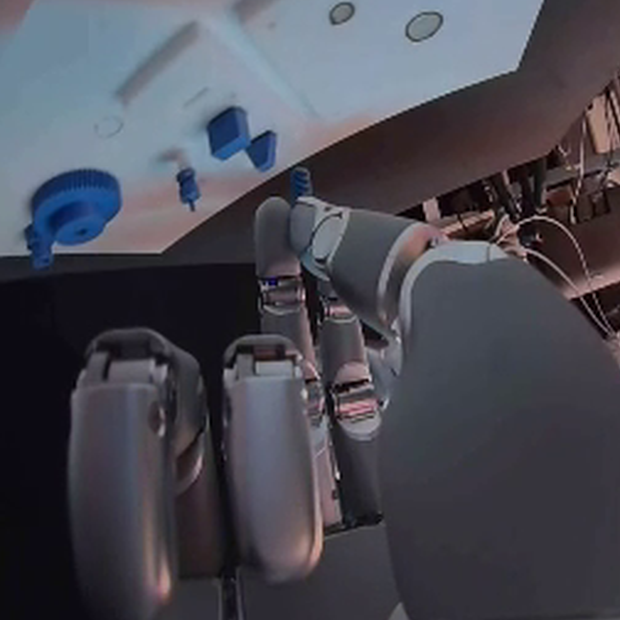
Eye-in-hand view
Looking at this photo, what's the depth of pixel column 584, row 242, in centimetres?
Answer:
about 107.3 centimetres
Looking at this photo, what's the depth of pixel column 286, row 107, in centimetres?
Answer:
about 19.9 centimetres
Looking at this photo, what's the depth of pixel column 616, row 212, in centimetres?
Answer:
about 99.8 centimetres
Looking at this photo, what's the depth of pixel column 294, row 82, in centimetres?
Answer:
about 17.8 centimetres
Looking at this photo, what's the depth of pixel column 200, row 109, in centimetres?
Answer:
about 17.4 centimetres
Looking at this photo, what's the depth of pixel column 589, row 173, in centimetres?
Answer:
about 102.3 centimetres
